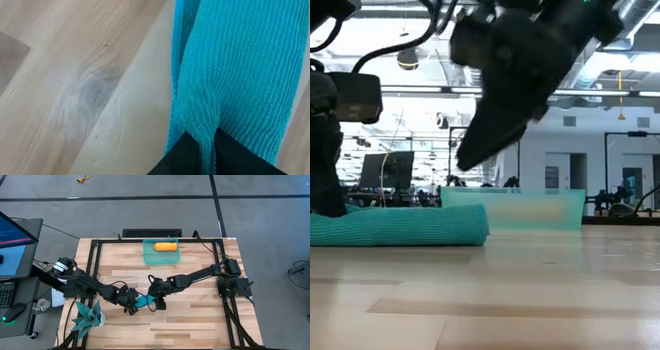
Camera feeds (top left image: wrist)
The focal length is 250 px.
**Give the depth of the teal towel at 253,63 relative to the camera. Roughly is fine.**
11 centimetres

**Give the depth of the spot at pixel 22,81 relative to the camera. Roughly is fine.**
12 centimetres

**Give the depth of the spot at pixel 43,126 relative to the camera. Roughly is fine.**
11 centimetres

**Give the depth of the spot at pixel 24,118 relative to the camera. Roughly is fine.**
11 centimetres

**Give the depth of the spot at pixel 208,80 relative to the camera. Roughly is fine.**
10 centimetres

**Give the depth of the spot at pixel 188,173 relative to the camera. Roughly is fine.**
6 centimetres

